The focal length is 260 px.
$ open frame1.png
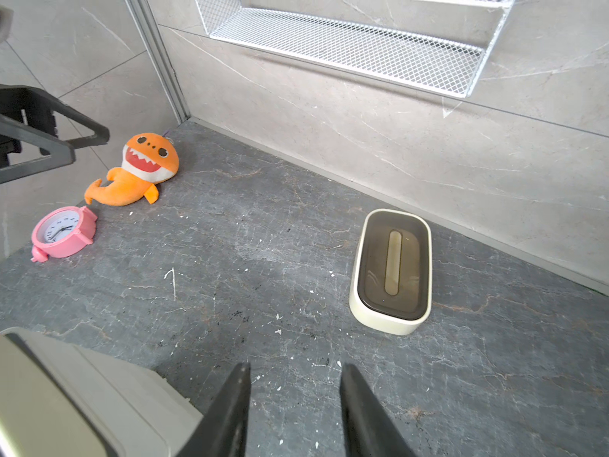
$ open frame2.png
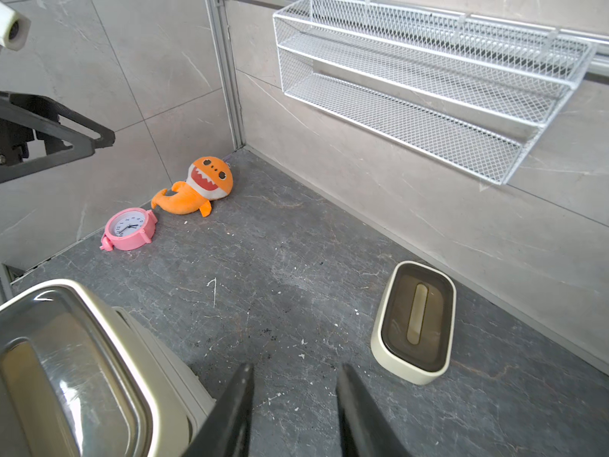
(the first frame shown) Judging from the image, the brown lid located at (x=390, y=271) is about 7.1 inches long.
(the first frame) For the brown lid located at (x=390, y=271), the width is 4.4 inches.
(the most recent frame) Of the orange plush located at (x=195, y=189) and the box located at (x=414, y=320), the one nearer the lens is the box.
